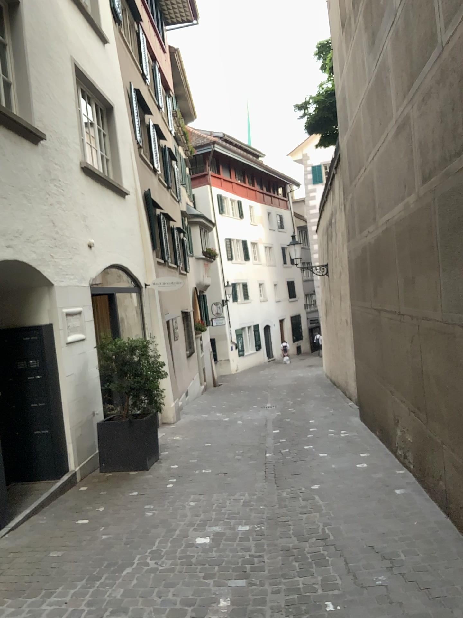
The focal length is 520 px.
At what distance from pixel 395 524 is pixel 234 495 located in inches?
63.6

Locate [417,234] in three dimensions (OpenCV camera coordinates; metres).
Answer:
(1.36, -0.54, 3.82)

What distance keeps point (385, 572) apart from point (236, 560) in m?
0.98

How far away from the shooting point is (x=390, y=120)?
4.42 metres

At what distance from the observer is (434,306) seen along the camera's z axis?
360 cm

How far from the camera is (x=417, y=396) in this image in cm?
430

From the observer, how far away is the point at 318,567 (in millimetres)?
3281

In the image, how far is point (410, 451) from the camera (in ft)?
15.3

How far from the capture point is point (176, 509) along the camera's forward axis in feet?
15.2

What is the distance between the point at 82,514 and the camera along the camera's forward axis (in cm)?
468

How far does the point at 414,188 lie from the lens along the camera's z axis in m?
3.79

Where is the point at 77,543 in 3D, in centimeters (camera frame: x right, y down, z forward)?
(-119, 181, 399)

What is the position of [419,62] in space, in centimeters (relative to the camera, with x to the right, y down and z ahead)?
(130, -170, 361)

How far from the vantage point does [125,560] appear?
11.9 feet
